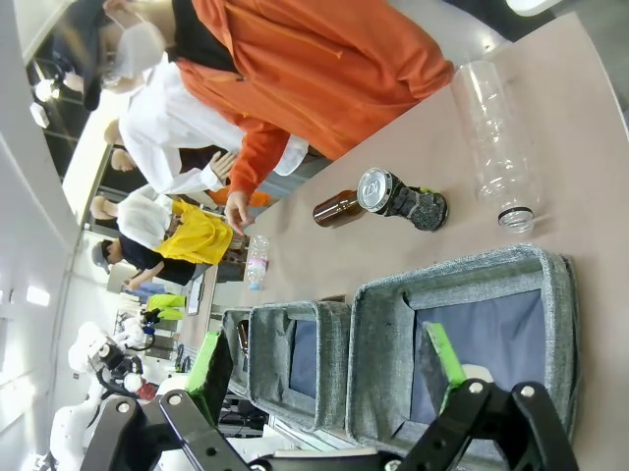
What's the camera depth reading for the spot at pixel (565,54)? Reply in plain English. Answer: Depth: 13.3 in.
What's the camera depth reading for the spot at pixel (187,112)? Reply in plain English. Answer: Depth: 40.6 in.
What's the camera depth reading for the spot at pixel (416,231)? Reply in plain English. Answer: Depth: 21.4 in.
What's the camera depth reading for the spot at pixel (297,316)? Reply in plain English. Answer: Depth: 30.1 in.
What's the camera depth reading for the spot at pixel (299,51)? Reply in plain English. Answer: Depth: 23.0 in.
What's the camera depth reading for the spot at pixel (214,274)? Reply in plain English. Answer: Depth: 100.3 in.
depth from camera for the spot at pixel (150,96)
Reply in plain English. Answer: About 40.0 in from the camera.
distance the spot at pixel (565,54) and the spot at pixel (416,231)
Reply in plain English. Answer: roughly 13.8 in
